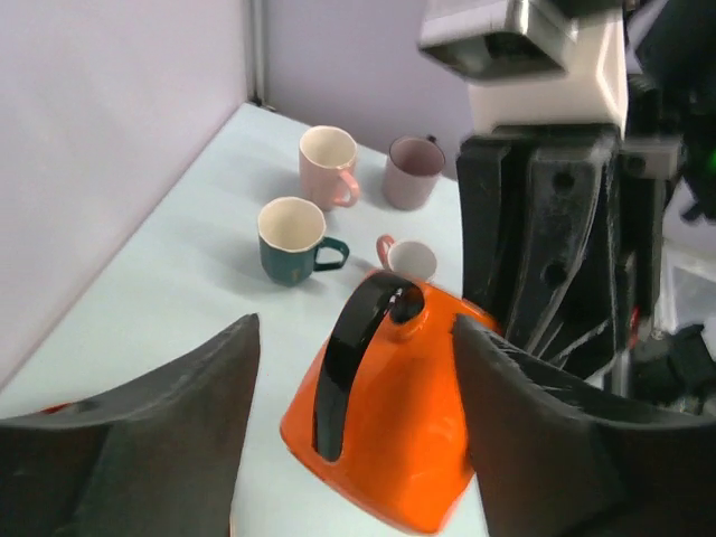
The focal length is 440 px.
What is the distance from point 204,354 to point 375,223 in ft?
1.914

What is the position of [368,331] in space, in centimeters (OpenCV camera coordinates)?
(0.3, 2.0, 13.7)

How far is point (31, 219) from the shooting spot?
0.446 metres

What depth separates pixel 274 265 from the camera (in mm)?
560

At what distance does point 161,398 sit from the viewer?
0.080 m

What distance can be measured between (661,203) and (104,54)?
0.528 metres

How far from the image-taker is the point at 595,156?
137 millimetres

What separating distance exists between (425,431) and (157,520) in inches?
3.61

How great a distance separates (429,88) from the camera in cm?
72.7

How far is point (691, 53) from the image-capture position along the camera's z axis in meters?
0.166

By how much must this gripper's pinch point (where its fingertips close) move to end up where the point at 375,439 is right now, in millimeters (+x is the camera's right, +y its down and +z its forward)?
(8, 41, 1)

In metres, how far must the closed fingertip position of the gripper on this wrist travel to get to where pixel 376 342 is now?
0.011

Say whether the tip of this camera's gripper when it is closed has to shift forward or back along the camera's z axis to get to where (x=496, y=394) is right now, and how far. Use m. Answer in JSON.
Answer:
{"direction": "back", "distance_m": 0.050}

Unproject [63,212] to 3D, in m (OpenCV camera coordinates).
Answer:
(-0.328, -0.062, 0.483)

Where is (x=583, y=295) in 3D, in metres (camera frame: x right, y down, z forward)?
(0.092, 0.011, 0.177)

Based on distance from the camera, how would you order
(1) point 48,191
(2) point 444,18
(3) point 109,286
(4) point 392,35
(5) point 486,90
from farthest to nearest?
(4) point 392,35 > (3) point 109,286 > (1) point 48,191 > (5) point 486,90 > (2) point 444,18

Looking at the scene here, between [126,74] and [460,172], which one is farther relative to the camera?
[126,74]

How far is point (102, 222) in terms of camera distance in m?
0.553

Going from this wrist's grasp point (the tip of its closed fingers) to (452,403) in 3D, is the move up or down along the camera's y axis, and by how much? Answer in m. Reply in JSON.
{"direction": "down", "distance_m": 0.029}

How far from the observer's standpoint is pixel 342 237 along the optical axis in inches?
25.89

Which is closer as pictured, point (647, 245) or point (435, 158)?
point (647, 245)

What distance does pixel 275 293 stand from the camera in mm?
599

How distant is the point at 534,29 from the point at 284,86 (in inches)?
30.13

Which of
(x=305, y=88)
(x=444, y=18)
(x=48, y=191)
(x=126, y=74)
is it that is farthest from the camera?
(x=305, y=88)

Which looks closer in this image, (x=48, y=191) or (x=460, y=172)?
(x=460, y=172)

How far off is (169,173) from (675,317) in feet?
2.727
